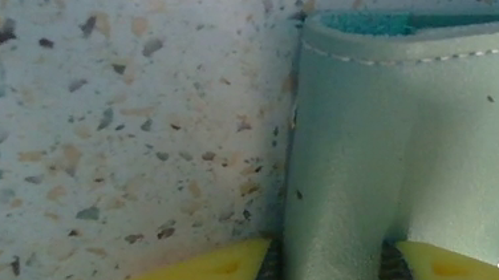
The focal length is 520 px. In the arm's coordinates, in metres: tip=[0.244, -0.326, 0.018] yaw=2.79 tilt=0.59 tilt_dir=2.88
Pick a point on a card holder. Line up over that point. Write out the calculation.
Card holder: pixel (474, 143)
Spot straight below the gripper: (334, 266)
Gap right in the picture ≈ 0.021 m
Gap up in the picture ≈ 0.025 m
Picture right, in the arm's axes = (cos(yaw), sin(yaw)) = (cos(2.79), sin(2.79)) = (-0.939, 0.344)
Picture up, in the arm's axes = (-sin(yaw), cos(yaw)) = (-0.344, -0.939)
Move = gap right * picture right + gap up * picture up = 0.021 * (-0.939, 0.344) + 0.025 * (-0.344, -0.939) = (-0.028, -0.016) m
Goal = tip + move = (0.244, -0.326) + (-0.028, -0.016) = (0.216, -0.342) m
Distance to move = sqrt((-0.028)^2 + (-0.016)^2) = 0.032 m
Lined up before the move (within 0.02 m)? 0.032 >= 0.02, so no
